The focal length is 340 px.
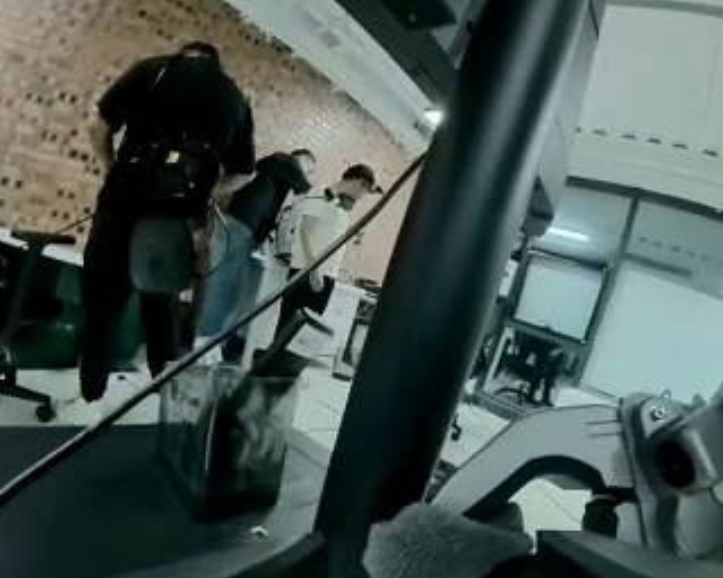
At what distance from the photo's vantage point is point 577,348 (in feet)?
9.56

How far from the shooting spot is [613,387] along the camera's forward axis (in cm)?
258.1

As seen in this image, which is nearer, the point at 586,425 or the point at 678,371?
the point at 586,425

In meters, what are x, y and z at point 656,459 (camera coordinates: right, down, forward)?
(0.111, 0.060, 0.087)

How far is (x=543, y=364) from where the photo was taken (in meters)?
3.30

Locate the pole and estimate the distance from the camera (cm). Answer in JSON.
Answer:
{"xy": [482, 184], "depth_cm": 13.9}

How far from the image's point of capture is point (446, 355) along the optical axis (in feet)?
0.45

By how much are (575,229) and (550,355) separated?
4.560 feet

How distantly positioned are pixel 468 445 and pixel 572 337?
1.71 meters

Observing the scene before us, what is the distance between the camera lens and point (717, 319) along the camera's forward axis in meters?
2.08

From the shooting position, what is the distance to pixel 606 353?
269.2 centimetres

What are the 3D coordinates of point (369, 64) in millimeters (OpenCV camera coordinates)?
(1, -2091, 3058)

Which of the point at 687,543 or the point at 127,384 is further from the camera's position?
the point at 127,384

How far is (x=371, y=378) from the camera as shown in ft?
0.47

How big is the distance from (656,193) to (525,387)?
2.50 meters

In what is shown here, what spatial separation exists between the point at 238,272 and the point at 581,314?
3121 millimetres

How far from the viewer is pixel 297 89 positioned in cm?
303.3

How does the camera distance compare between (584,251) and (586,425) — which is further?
(584,251)
